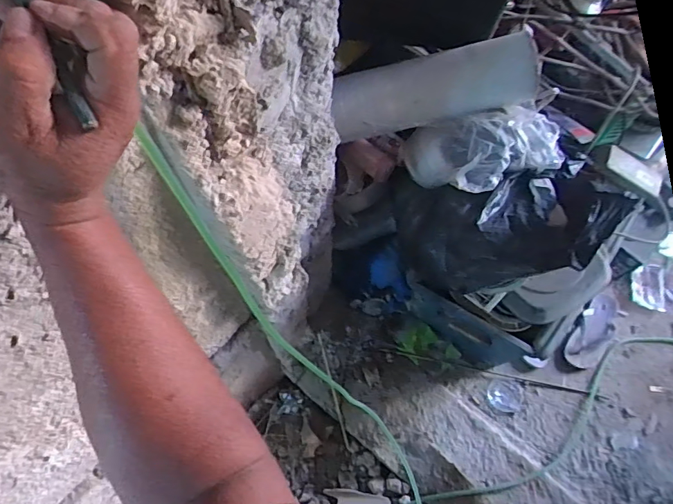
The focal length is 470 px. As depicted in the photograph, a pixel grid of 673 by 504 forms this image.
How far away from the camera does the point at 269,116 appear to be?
55.4 centimetres

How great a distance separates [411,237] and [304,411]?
67.8 centimetres

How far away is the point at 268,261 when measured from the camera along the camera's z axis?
630 mm

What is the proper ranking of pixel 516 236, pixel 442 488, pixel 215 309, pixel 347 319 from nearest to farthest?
pixel 215 309
pixel 516 236
pixel 442 488
pixel 347 319

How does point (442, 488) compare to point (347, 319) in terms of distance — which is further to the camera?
point (347, 319)

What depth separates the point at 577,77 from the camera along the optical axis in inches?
42.77

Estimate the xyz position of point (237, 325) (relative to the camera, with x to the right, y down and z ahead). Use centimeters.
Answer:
(-17.4, 12.9, 82.6)

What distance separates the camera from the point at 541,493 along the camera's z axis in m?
1.169

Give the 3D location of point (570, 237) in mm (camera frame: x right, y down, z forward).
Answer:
(387, -25, 780)

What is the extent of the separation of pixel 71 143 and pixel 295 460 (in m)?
1.213

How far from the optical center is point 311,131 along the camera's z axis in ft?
2.166

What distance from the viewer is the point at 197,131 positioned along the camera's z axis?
0.409 m

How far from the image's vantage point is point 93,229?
0.285m

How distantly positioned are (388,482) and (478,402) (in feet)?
1.029

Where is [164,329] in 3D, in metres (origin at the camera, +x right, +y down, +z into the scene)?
(-0.115, 0.052, 0.315)

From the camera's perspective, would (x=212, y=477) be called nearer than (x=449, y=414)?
Yes

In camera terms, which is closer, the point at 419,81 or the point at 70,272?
the point at 70,272

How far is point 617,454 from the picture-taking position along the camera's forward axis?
1.265 metres

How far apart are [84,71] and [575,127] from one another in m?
1.014

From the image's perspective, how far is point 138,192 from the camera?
0.423 metres

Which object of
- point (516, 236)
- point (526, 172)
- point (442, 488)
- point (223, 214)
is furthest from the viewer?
point (442, 488)

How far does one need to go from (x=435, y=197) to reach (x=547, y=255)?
219 millimetres

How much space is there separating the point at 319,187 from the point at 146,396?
19.69 inches
